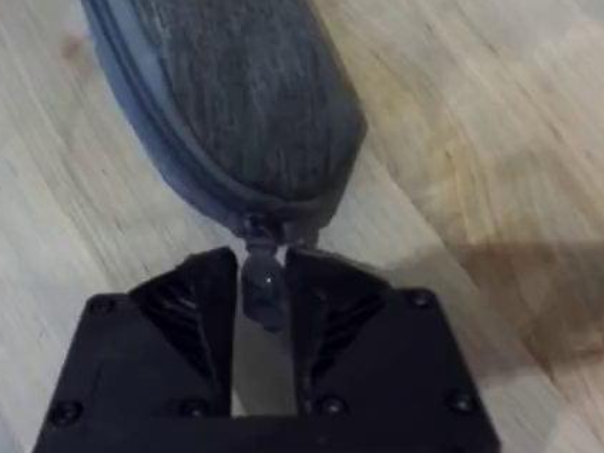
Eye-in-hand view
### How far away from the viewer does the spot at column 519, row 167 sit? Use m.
0.205 meters, roughly.

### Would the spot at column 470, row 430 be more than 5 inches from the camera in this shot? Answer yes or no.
no

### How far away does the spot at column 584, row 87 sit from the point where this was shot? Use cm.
Estimated at 20.0 centimeters.

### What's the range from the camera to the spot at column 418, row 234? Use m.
Roughly 0.213 meters.

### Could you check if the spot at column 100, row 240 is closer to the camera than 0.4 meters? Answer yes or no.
yes

